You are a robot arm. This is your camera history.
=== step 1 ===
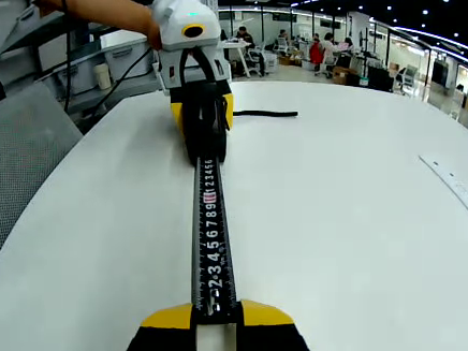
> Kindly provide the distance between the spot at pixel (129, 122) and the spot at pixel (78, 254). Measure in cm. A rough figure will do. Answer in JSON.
{"answer_cm": 31}
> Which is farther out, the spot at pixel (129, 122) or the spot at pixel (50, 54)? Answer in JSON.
{"answer": "spot at pixel (50, 54)"}
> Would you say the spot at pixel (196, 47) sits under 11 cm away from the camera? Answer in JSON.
{"answer": false}
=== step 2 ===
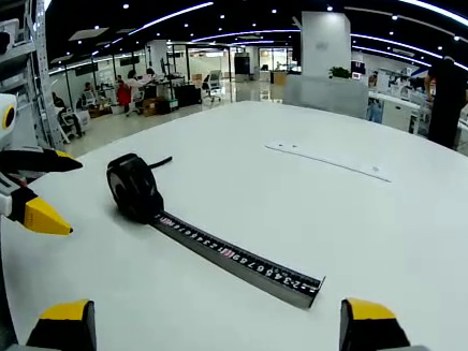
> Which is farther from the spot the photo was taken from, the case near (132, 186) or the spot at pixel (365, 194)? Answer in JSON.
{"answer": "spot at pixel (365, 194)"}
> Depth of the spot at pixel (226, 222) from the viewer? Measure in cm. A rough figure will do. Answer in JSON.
{"answer_cm": 30}
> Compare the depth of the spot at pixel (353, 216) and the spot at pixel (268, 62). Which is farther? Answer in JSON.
{"answer": "spot at pixel (268, 62)"}
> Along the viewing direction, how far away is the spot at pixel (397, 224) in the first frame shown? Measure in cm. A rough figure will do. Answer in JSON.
{"answer_cm": 17}
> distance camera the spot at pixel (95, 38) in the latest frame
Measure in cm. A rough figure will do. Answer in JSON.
{"answer_cm": 421}
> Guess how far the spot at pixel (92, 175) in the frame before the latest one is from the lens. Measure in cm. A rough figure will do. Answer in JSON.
{"answer_cm": 25}
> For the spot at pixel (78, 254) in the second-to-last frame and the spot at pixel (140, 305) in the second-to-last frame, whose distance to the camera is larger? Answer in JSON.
{"answer": "spot at pixel (78, 254) in the second-to-last frame"}
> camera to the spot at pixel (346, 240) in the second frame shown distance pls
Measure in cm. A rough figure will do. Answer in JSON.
{"answer_cm": 25}
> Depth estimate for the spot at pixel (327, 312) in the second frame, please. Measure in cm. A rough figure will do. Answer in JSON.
{"answer_cm": 17}
